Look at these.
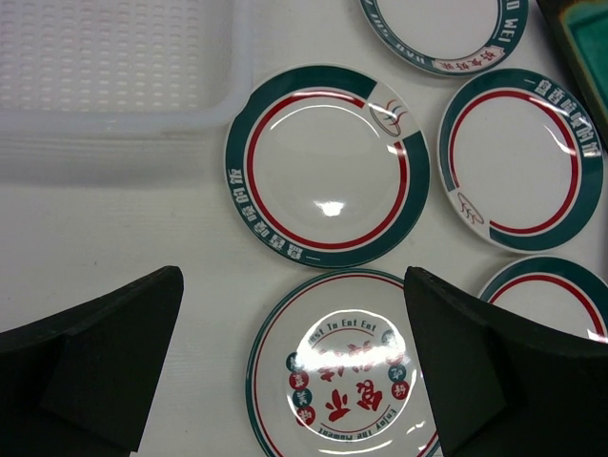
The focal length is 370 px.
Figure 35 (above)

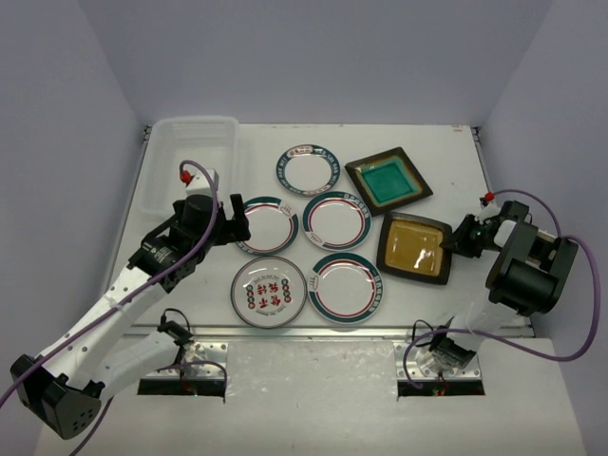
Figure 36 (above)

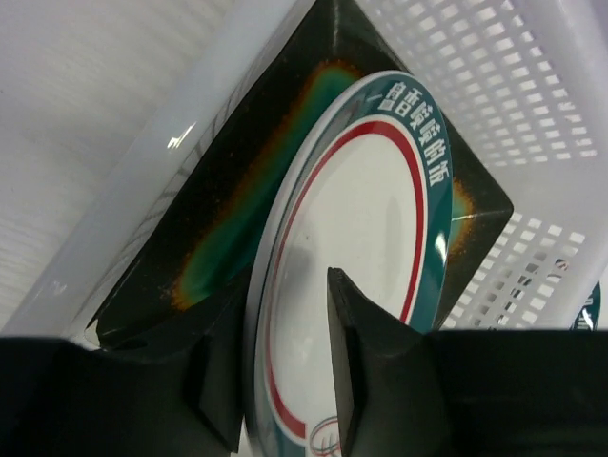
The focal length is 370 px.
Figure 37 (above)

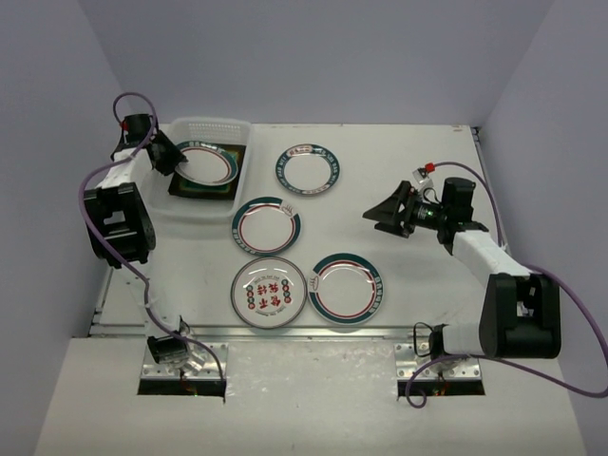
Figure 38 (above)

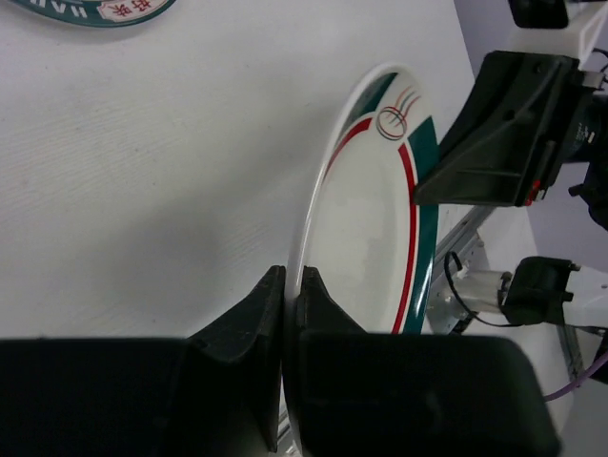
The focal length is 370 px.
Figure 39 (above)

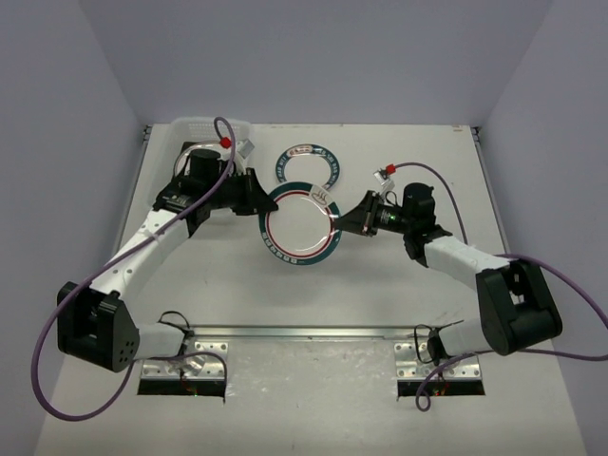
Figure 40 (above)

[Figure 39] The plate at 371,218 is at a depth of twenty-two centimetres.
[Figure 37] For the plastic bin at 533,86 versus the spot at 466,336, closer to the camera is the spot at 466,336.
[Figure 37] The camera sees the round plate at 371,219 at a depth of nineteen centimetres.
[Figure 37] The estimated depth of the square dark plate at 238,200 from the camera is eighteen centimetres.
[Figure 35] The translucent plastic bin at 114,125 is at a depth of twenty-four centimetres.
